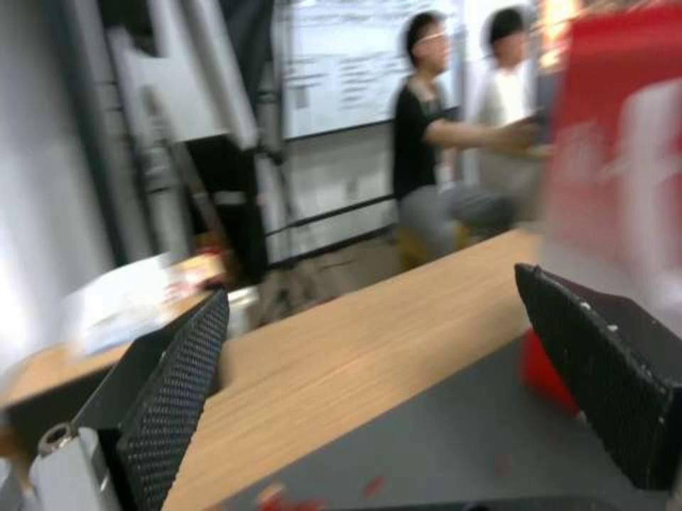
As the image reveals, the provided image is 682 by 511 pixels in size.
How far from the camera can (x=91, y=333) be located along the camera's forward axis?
0.411 m

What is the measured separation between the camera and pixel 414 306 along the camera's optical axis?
0.592m

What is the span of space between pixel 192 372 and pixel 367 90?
2844 mm

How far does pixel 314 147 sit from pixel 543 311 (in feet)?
9.097

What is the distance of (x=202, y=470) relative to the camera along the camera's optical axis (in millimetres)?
379

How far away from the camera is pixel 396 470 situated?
353 mm

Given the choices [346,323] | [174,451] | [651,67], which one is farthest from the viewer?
[346,323]

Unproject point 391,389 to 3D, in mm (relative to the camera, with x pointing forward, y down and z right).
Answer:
(443, 126, 65)

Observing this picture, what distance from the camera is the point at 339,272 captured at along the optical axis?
2.555m

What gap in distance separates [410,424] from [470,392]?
3.40 inches

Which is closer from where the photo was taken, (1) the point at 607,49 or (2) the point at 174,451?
(2) the point at 174,451

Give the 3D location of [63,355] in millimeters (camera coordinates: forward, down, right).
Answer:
(417, 89, -336)

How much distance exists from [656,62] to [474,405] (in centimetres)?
29.9

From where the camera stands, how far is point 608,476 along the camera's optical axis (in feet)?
1.059

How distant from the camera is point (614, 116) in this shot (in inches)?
9.19

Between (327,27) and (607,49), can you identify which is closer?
(607,49)

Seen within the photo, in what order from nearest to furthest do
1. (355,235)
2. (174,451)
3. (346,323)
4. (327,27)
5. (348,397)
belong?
(174,451)
(348,397)
(346,323)
(327,27)
(355,235)

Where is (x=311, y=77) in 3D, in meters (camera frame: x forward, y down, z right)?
(2.475, -0.969, -0.206)

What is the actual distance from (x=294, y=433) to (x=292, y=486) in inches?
2.30

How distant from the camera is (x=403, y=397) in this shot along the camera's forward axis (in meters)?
0.431

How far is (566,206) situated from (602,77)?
0.074 m

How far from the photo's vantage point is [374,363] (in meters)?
0.489

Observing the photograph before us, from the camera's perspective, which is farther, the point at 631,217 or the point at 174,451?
the point at 631,217
